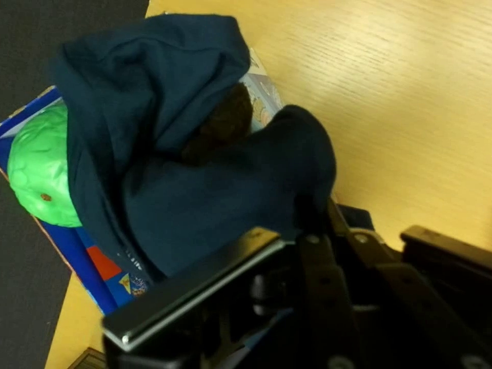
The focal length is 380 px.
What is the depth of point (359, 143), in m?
0.420
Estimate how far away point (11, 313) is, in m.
1.597
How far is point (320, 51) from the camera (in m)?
0.407
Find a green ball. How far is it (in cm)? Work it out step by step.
Position in the image: (38, 168)
Opposite edges: (33, 116), (47, 222)
Size in the image = √((47 - 33)² + (222 - 116)²) = 107 px
Physical size ≈ 6.6 cm
Depth = focal length × physical size / size in the image = 380 × 6.6 / 107 = 23.4 cm
